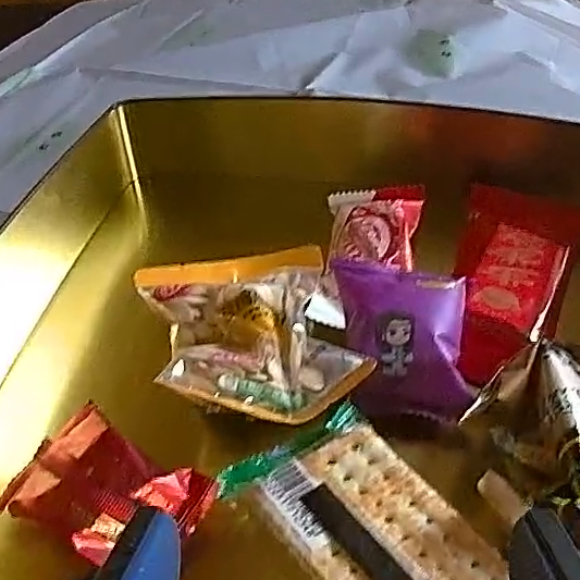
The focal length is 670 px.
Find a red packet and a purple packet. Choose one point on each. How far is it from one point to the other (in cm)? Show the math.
Red packet: at (519, 244), depth ≈ 29.4 cm
Purple packet: at (404, 317), depth ≈ 24.1 cm
Difference in the image plane ≈ 6.8 cm
Depth difference = 29.4 - 24.1 = 5.3 cm
Total distance = √(difference in the image plane² + depth difference²) = √(6.8² + 5.3²) = 8.6 cm
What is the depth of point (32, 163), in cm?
38.3
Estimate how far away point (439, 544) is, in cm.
18.6
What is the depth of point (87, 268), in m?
0.309
